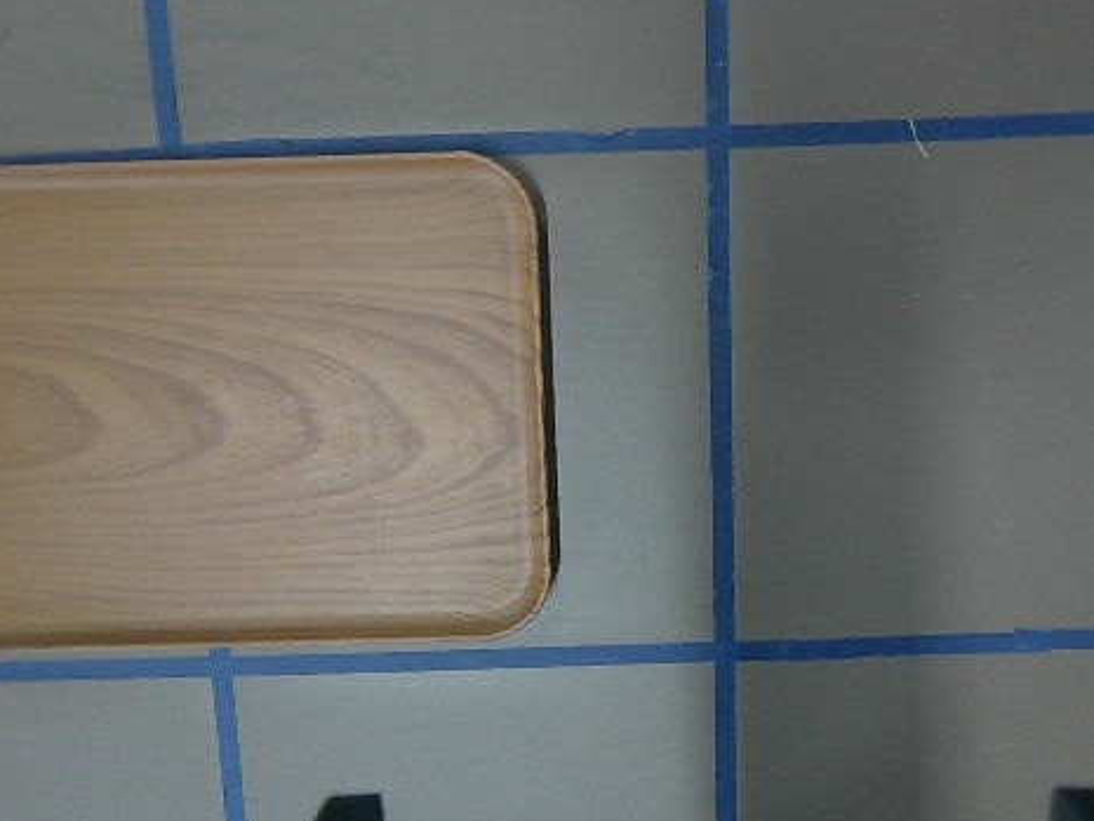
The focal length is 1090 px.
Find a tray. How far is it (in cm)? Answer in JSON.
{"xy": [198, 401], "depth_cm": 50.0}
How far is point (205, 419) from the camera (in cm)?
50.1
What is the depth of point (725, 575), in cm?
51.6
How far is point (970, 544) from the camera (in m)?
0.513
